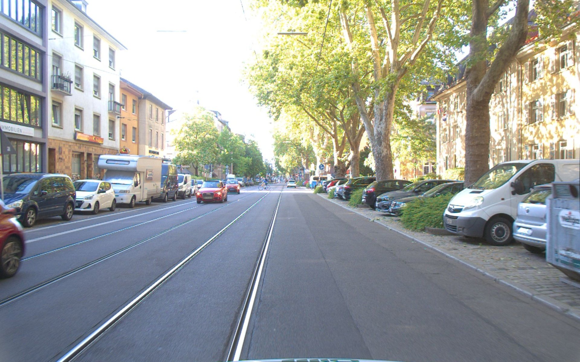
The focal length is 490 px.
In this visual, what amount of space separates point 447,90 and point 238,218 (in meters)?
37.5

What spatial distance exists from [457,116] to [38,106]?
37.4 meters

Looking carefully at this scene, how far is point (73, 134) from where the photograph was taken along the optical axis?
1431 inches

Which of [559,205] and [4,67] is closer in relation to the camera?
[559,205]

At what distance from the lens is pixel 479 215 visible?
10.9m

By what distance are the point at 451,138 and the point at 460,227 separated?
4153 cm

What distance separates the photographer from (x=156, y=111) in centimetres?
5687

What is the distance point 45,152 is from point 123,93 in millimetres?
16808

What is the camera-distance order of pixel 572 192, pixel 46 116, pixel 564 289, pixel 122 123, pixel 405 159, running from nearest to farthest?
pixel 564 289 → pixel 572 192 → pixel 46 116 → pixel 122 123 → pixel 405 159

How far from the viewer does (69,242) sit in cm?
1199

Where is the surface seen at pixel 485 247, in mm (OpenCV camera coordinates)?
(4227, 1474, 10797)

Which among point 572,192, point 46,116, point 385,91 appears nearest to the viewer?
point 572,192

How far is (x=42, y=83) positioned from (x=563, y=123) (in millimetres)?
33526

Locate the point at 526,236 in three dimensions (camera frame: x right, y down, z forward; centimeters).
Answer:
(454, 109, 956)

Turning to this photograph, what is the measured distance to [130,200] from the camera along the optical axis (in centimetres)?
2722

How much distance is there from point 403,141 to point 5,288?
6006 centimetres

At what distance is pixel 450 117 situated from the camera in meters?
51.1

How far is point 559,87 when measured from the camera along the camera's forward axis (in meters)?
31.5

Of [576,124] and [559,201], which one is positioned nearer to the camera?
[559,201]

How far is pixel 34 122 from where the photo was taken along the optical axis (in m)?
31.1

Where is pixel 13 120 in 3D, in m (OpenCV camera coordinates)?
(-16.59, -3.21, 28.72)

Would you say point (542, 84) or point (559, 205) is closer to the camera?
point (559, 205)

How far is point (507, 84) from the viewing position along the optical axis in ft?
126
